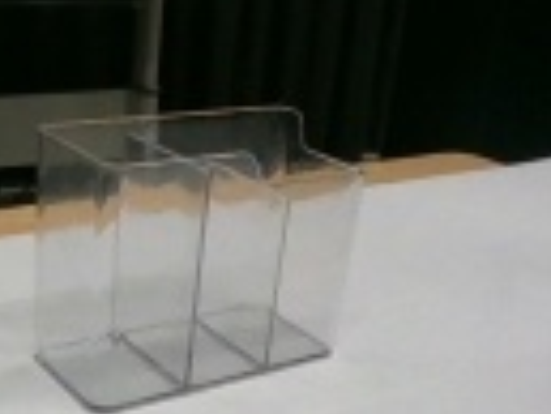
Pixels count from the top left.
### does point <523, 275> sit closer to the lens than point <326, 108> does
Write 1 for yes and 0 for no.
1

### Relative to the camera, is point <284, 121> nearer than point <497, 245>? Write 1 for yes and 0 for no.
1

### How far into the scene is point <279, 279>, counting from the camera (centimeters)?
39.2

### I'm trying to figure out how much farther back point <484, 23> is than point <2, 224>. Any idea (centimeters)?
106.1

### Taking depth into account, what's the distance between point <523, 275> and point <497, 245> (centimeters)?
5.1

